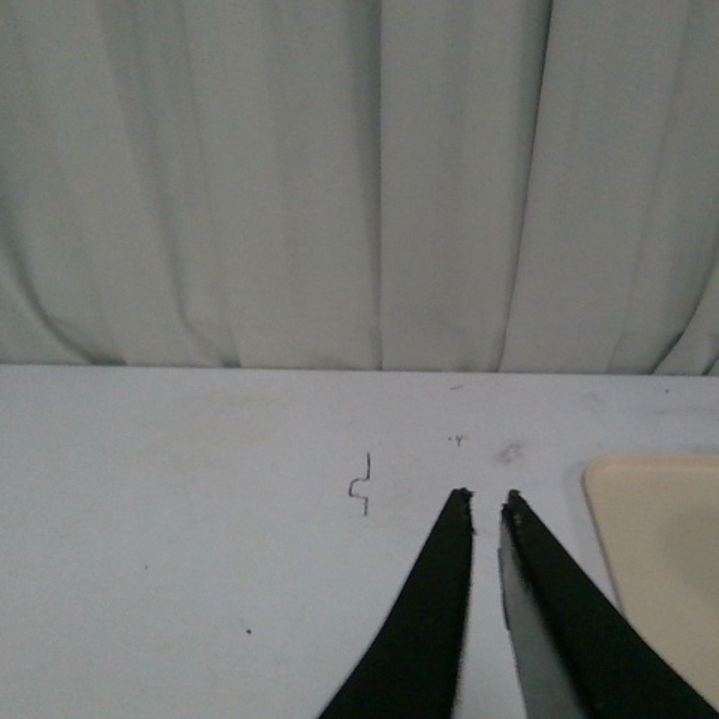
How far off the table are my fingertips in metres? The tips are 0.254 m up.
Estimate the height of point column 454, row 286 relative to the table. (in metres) It's 0.112 m up.
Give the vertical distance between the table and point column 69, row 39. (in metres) Its height is 0.307 m.
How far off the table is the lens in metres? It's 0.324 m up.
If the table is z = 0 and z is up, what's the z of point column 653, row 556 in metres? Its height is 0.000 m.
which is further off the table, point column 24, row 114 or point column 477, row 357 It's point column 24, row 114.
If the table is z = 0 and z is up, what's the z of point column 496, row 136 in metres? Its height is 0.245 m.
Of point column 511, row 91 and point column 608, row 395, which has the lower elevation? Point column 608, row 395 is lower.
